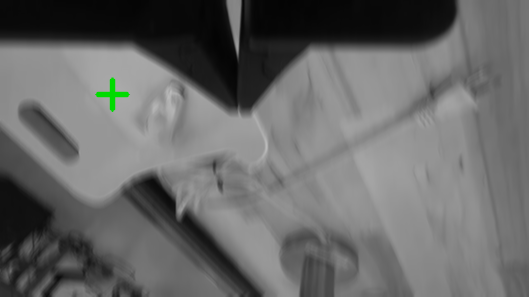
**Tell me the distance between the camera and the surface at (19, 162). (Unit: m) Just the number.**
1.91

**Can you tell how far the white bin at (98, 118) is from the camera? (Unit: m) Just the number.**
0.27

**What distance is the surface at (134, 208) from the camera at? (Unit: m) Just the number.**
1.96

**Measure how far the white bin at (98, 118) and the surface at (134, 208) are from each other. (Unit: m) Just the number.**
1.92

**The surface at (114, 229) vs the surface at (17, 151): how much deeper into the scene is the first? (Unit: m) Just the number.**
0.36

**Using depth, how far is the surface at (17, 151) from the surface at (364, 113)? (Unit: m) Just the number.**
2.40

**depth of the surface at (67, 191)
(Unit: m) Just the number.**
2.02

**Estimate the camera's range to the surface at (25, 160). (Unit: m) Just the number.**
1.89

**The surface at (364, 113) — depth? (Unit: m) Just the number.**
0.22

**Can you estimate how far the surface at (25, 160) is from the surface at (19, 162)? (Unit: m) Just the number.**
0.07

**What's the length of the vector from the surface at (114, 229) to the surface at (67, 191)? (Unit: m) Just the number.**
0.47

